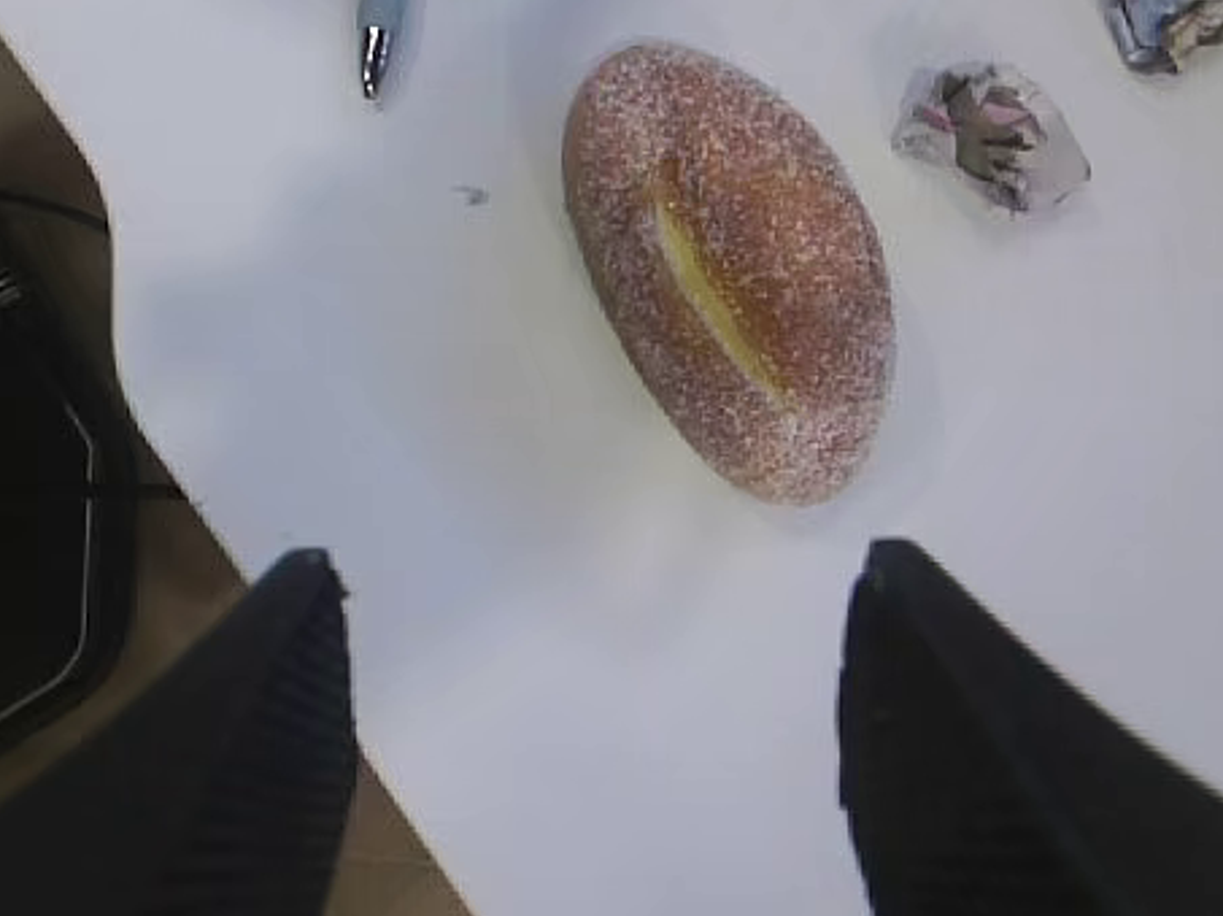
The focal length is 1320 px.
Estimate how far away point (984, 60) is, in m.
0.37
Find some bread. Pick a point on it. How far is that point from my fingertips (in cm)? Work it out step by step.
Where the fingertips would meet: pixel (589, 581), depth ≈ 12.1 cm
Bread: pixel (727, 239), depth ≈ 28.4 cm
Forward = object depth − fingertip depth = 28.4 − 12.1 = 16.3 cm
Right of the fingertips ≈ 2.8 cm
Down from the fingertips ≈ -3.9 cm
Distance = √(forward² + right² + down²) = √(16.3² + 2.8² + (-3.9)²) = 17.0 cm
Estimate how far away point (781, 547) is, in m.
0.34
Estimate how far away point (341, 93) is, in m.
0.33
